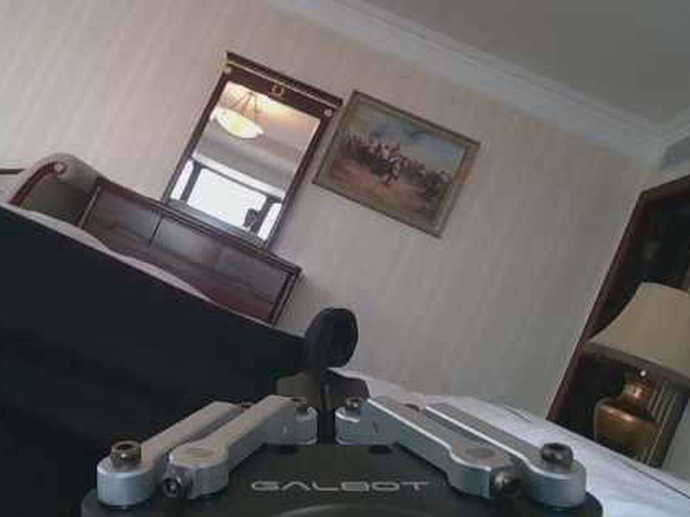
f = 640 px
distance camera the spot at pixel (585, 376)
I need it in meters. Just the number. 3.631
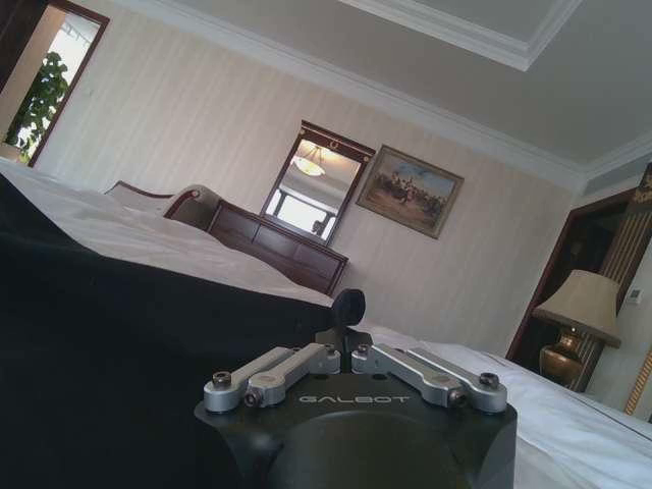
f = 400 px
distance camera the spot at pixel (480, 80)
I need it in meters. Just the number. 3.001
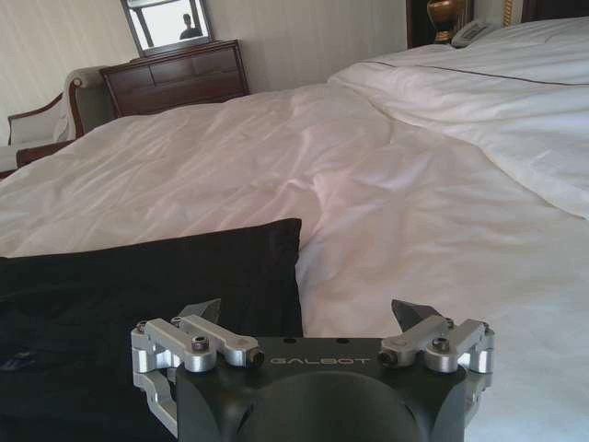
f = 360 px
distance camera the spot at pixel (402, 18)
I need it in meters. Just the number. 3.371
